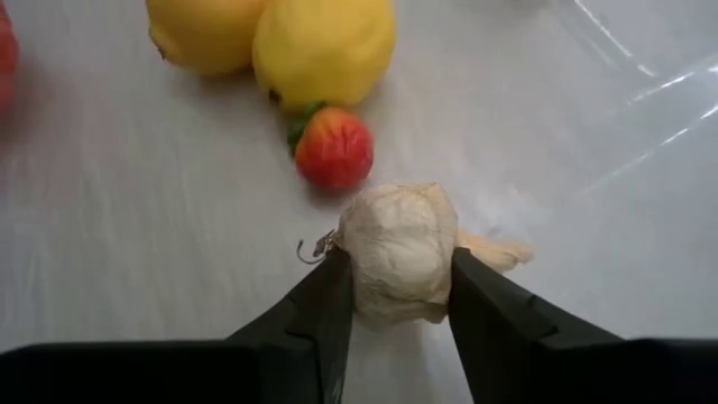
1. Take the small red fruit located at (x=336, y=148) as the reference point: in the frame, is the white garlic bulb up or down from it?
down
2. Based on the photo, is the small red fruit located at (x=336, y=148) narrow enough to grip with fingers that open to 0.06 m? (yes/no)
yes
